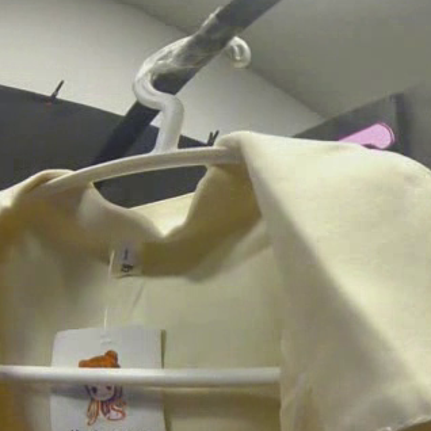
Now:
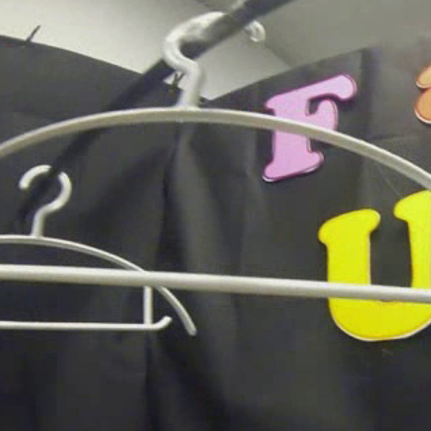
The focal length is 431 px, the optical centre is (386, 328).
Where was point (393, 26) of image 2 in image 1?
[424, 68]
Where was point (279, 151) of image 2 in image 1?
hidden
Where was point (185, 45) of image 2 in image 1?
[158, 78]
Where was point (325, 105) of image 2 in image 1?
hidden
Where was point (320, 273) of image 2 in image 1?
hidden
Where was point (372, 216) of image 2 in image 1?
hidden
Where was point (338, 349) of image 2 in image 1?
hidden
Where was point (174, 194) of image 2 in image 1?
hidden
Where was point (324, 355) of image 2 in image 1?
hidden
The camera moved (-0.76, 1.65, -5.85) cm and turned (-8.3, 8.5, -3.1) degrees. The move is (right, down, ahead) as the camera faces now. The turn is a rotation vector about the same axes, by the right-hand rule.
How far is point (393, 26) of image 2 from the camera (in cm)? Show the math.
Match in image 1: (424, 68)
Lens distortion: too large to triangulate
Estimated depth ~ 203.1 cm
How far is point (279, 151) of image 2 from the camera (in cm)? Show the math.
Match in image 1: hidden, so can't triangulate
Estimated depth ~ 99.4 cm
